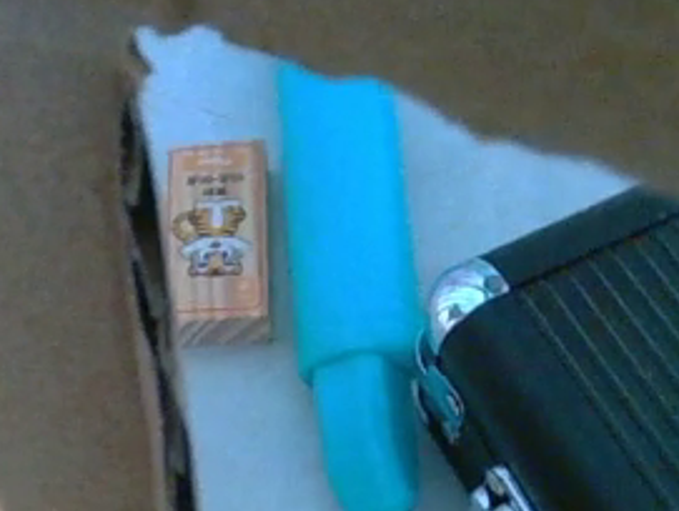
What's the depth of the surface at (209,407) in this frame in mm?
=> 260
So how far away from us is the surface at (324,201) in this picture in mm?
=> 261
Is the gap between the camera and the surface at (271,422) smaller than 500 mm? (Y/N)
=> Y
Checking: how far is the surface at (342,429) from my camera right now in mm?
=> 232
